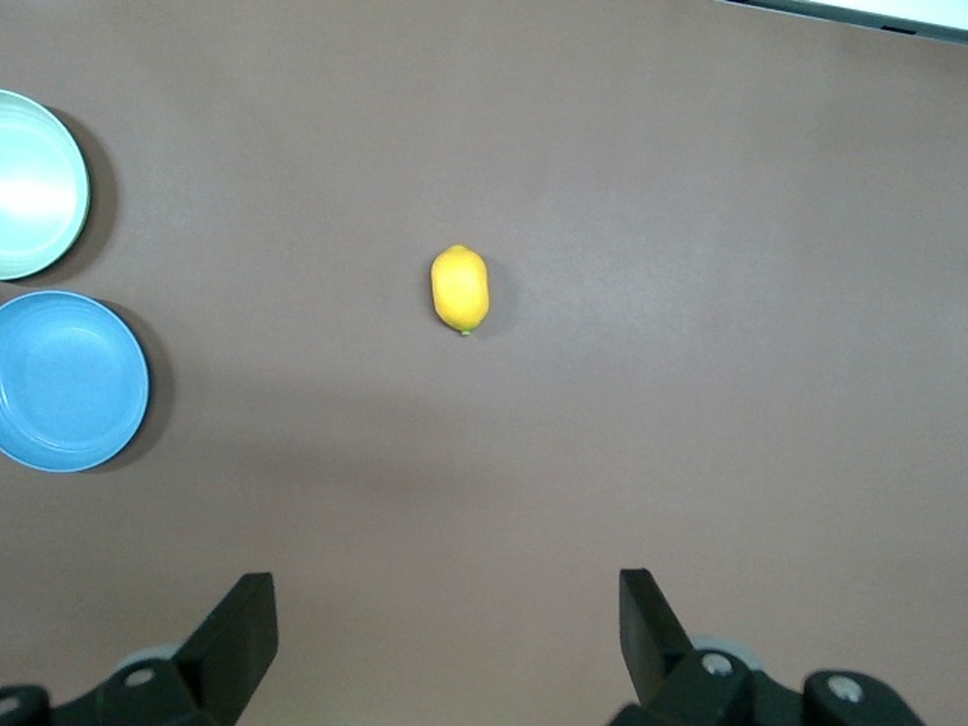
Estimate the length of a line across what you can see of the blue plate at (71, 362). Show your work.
Actual span ≈ 19.3 cm
Edges: (74, 294), (74, 471)
Span in pixels = 471 - 294 = 177 px
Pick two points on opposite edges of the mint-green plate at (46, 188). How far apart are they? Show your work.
Actual span ≈ 16.4 cm
Edges: (44, 108), (44, 266)
Span in pixels = 266 - 108 = 158 px
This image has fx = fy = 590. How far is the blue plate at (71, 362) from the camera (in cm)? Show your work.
Depth = focal length * actual span / span in pixels = 590 * 19.3 / 177 = 64.3 cm
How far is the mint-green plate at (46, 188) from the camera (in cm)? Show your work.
Depth = focal length * actual span / span in pixels = 590 * 16.4 / 158 = 61.2 cm
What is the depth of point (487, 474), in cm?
65.1
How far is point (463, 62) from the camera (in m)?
0.623
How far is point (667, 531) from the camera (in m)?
0.651
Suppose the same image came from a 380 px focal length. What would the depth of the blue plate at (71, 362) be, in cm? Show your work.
Depth = focal length * actual span / span in pixels = 380 * 19.3 / 177 = 41.4 cm
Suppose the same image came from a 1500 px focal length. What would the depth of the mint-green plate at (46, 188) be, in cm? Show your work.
Depth = focal length * actual span / span in pixels = 1500 * 16.4 / 158 = 155.7 cm
